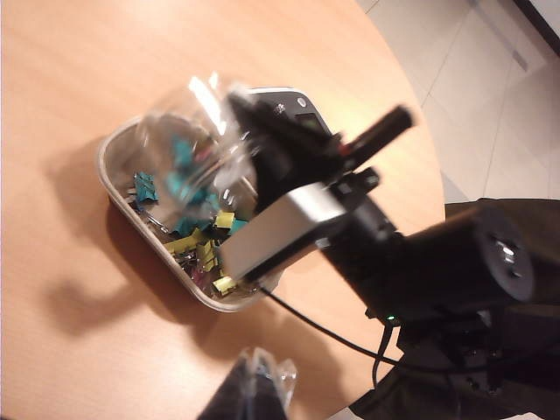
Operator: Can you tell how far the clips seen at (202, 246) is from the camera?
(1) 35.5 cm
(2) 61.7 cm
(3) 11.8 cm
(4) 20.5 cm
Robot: (1)
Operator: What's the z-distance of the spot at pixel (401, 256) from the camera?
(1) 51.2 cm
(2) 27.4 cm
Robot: (2)
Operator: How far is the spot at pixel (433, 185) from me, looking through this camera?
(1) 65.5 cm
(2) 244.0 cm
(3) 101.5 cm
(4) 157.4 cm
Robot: (1)
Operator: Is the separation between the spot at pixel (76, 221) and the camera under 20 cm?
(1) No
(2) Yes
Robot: (1)
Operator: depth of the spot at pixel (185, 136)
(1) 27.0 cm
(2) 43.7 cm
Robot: (1)
